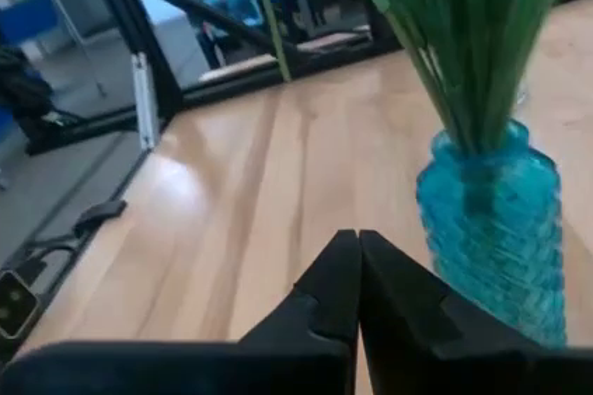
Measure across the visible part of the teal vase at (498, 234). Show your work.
Physical span: about 5.1 cm
Opposite edges: (426, 237), (561, 233)
Apparent span = sqrt((561 - 426)^2 + (237 - 233)^2) = 135 px
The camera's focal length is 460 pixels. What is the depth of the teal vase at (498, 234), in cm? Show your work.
Depth = focal length * physical span / apparent span = 460 * 5.1 / 135 = 17.4 cm
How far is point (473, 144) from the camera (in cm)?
16.3
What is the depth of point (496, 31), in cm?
14.2
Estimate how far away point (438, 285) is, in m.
0.076
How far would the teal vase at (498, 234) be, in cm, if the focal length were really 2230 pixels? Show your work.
Depth = focal length * physical span / apparent span = 2230 * 5.1 / 135 = 84.2 cm
